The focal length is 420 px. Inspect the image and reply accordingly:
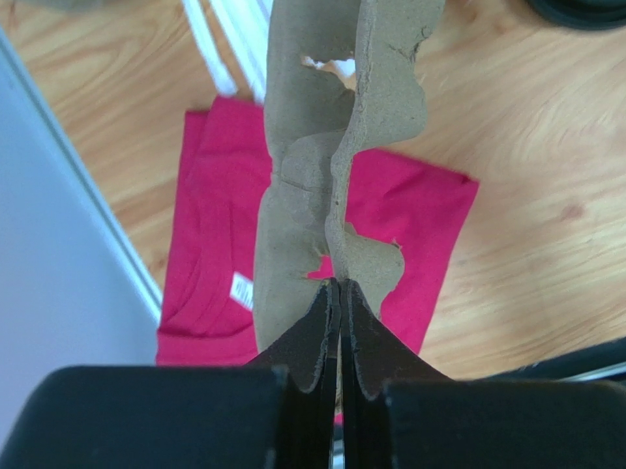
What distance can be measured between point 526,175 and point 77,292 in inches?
14.67

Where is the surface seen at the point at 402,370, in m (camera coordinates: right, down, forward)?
(0.016, 0.024, 0.075)

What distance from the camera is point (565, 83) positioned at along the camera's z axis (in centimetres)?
27.8

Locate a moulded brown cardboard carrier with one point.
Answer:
[302, 195]

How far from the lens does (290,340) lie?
92 millimetres

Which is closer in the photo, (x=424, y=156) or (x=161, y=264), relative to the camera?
(x=424, y=156)

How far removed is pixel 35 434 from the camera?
0.032 m

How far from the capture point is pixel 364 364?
0.077 meters

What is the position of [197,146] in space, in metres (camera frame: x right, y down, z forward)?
(-0.085, -0.066, 0.323)

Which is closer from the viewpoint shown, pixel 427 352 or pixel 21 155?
pixel 427 352

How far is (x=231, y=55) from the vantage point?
316 millimetres

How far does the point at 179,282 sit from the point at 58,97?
0.180 meters

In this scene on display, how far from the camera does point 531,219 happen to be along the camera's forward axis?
30.9 cm

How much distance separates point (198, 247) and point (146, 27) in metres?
0.171

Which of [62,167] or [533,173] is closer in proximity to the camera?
[533,173]

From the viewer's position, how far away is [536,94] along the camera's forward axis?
0.284m

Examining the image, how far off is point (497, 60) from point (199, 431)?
1.039 ft

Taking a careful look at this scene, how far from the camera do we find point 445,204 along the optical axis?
0.302m
